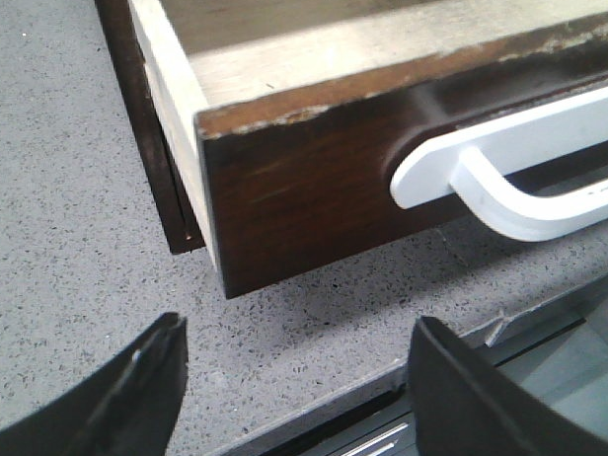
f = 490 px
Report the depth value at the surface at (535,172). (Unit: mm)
180
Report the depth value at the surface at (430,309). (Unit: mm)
299
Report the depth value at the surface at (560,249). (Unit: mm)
329
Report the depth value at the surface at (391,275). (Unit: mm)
312
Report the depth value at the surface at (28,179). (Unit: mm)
350
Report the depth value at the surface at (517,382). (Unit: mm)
390
